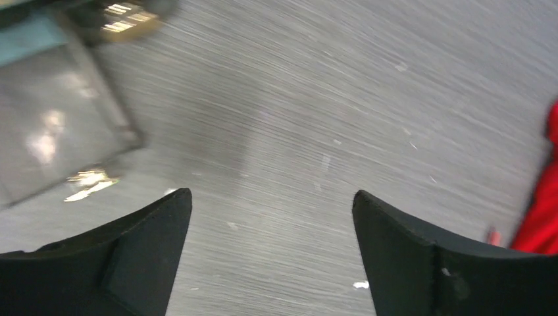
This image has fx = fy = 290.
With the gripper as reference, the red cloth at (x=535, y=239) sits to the right.
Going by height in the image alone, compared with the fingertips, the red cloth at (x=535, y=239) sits lower.
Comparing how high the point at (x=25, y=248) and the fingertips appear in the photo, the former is lower.
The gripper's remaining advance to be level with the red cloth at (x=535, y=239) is 68 mm.
